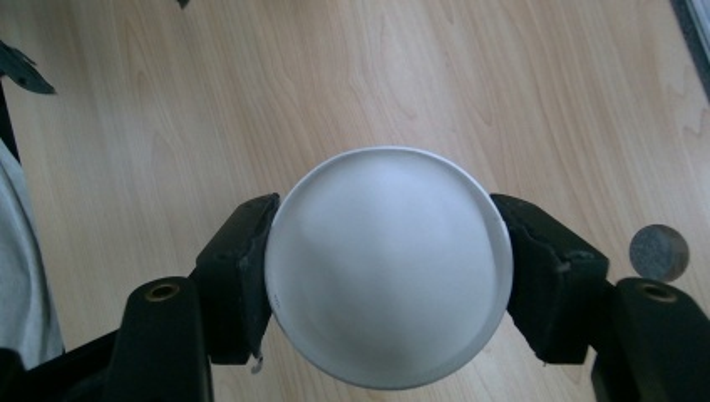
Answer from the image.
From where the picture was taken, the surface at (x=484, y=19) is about 32.7 cm away.
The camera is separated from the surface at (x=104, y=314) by 31.6 cm.
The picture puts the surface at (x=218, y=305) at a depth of 6.8 cm.
